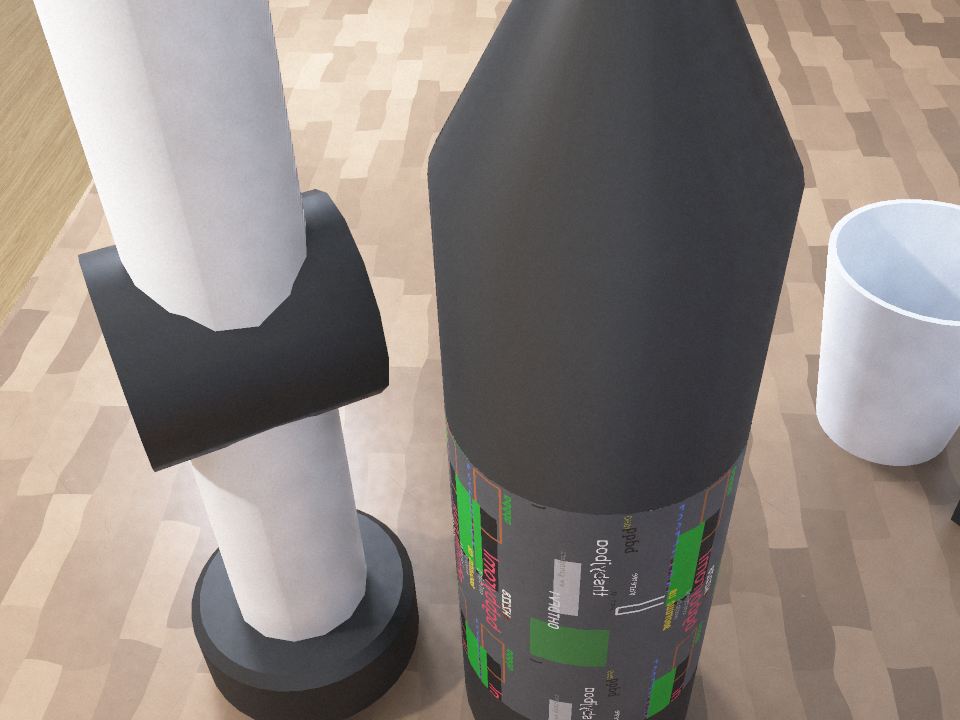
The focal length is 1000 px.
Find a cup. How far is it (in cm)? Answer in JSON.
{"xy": [884, 346], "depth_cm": 41.7}
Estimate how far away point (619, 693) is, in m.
0.32
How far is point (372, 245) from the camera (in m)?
0.61
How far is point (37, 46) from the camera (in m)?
2.63
